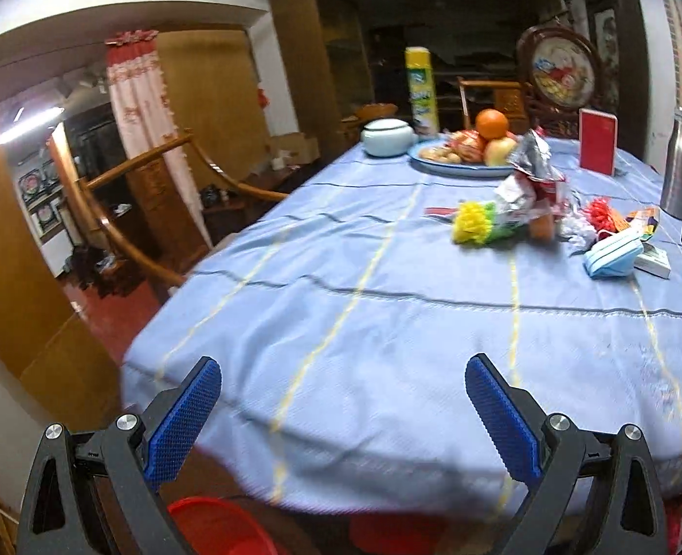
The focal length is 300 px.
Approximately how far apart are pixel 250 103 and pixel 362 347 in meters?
2.619

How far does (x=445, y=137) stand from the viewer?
2.439 feet

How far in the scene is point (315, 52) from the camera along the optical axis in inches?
76.14

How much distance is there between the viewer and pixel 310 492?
0.176 meters

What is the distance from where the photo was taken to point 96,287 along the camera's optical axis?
2643mm

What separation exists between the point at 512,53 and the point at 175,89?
467.9cm

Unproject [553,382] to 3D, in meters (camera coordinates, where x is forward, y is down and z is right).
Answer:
(0.171, 0.078, 0.156)

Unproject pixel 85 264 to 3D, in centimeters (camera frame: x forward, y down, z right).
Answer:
(249.7, -13.1, -288.5)

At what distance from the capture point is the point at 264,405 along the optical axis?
0.199m

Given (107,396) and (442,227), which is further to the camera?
(107,396)

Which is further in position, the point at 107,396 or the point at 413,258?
the point at 107,396

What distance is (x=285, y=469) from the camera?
182 millimetres

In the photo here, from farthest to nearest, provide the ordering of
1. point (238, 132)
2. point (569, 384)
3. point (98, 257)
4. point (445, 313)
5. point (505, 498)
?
point (98, 257) → point (238, 132) → point (445, 313) → point (569, 384) → point (505, 498)

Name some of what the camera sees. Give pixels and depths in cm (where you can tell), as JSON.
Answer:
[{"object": "red basket", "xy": [226, 538]}, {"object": "blue tablecloth", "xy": [392, 313], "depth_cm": 27.0}]

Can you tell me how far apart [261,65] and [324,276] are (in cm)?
266.4

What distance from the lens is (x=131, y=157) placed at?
1.294 metres

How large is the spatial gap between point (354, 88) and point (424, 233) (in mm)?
3055

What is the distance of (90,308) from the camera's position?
2.370m
